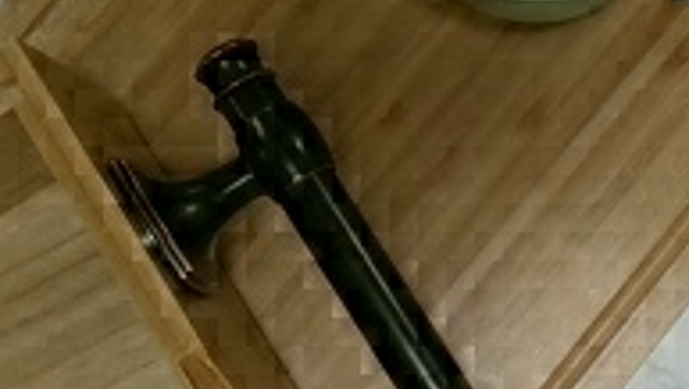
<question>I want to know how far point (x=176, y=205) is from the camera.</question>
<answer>Roughly 14.8 inches</answer>
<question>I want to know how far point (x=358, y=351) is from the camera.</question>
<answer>Roughly 17.5 inches</answer>
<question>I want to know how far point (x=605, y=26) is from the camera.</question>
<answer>Roughly 17.3 inches</answer>
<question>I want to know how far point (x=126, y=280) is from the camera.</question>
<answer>Roughly 14.1 inches</answer>
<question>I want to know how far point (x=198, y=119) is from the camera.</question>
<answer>Roughly 18.1 inches</answer>
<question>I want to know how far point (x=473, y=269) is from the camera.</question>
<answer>Roughly 17.2 inches</answer>
